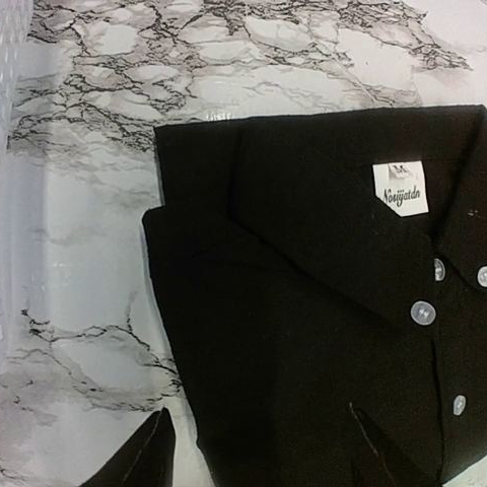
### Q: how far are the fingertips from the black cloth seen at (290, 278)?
I estimate 61 millimetres.

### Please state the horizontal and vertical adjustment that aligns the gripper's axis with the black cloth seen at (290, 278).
Shift 13 millimetres to the right and 21 millimetres up.

